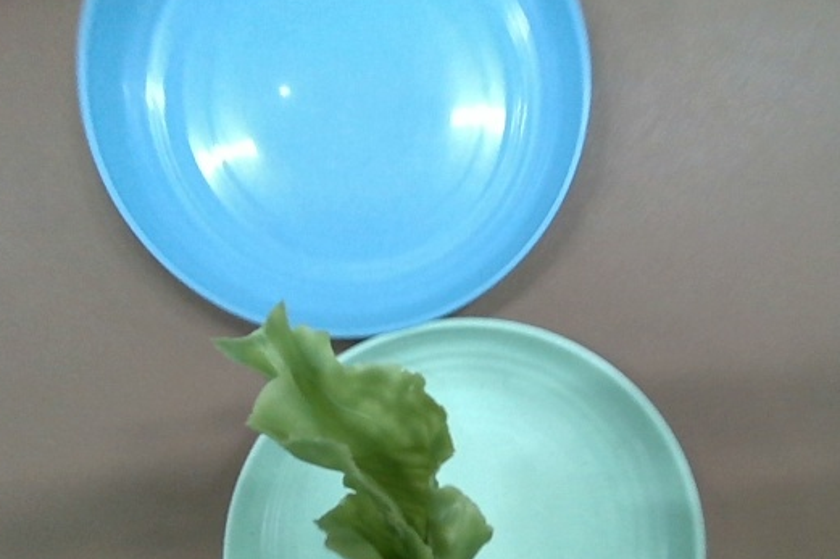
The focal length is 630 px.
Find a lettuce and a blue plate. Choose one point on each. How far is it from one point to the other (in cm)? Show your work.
Lettuce: at (366, 466), depth ≈ 12.2 cm
Blue plate: at (332, 131), depth ≈ 27.8 cm
Difference across the image ≈ 12.6 cm
Depth difference = 27.8 − 12.2 = 15.6 cm
Straight-line distance = √(difference across the image² + depth difference²) = √(12.6² + 15.6²) = 20.1 cm
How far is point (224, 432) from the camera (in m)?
0.29
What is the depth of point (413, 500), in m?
0.12
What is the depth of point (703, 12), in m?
0.28
